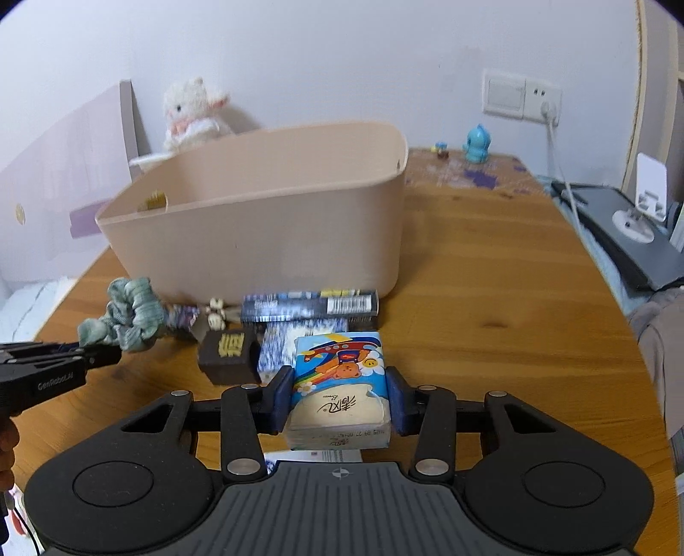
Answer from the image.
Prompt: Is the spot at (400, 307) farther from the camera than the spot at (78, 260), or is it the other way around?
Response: the spot at (78, 260)

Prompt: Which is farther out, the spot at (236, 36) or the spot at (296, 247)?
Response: the spot at (236, 36)

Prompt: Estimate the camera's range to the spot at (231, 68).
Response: approx. 51.2 centimeters

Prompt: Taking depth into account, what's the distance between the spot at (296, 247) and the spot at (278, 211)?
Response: approx. 3.3 centimeters

